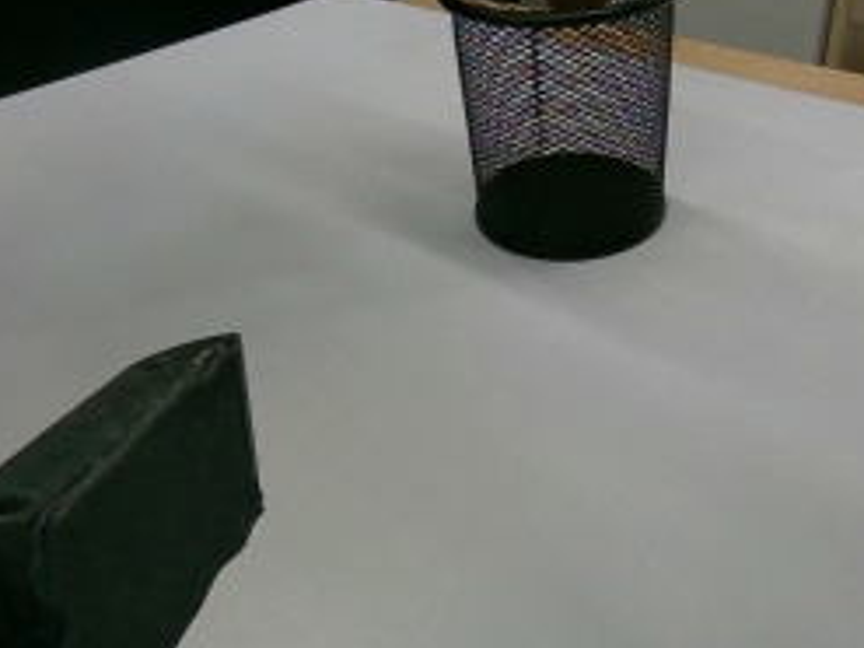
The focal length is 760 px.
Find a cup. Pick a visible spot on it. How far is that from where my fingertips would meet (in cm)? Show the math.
Where the fingertips would meet: pixel (593, 358), depth ≈ 11.2 cm
Cup: pixel (564, 96), depth ≈ 26.6 cm
Ahead = object depth − fingertip depth = 26.6 − 11.2 = 15.4 cm
Right of the fingertips ≈ 0.2 cm
Down from the fingertips ≈ -8.3 cm
Distance = √(ahead² + right² + down²) = √(15.4² + 0.2² + (-8.3)²) = 17.5 cm
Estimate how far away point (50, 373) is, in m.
0.266
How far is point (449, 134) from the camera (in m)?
0.405
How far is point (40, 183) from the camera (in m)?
0.385
